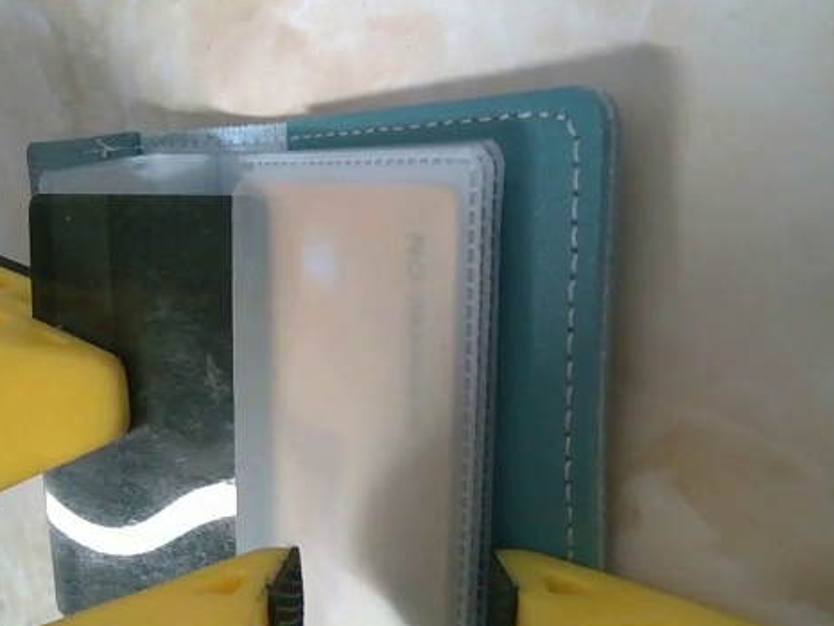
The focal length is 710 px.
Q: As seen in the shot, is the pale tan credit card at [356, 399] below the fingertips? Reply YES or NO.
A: NO.
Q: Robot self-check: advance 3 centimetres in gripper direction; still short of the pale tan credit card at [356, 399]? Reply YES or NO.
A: NO.
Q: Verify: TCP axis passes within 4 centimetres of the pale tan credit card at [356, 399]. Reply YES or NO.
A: YES.
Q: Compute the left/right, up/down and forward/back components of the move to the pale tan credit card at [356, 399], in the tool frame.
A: Left: 0.5 centimetres / up: 2.0 centimetres / forward: 1.3 centimetres.
